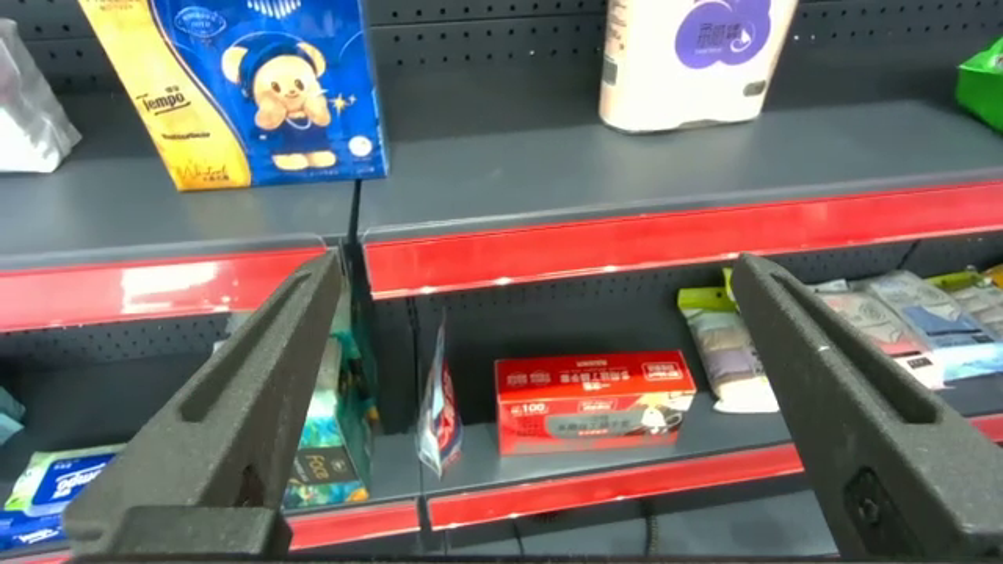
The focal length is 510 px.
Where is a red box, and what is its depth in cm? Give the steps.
Location: (583, 401)
Edge pixels: (497, 407), (691, 397)
Size in pixels = sqrt((691 - 497)^2 + (407 - 397)^2) = 194 px
Physical size: about 23.9 cm
Distance from the camera = focal length * physical size / size in pixels = 510 * 23.9 / 194 = 62.8 cm
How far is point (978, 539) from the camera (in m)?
0.062
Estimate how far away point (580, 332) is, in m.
0.866
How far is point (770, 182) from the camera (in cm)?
40.1
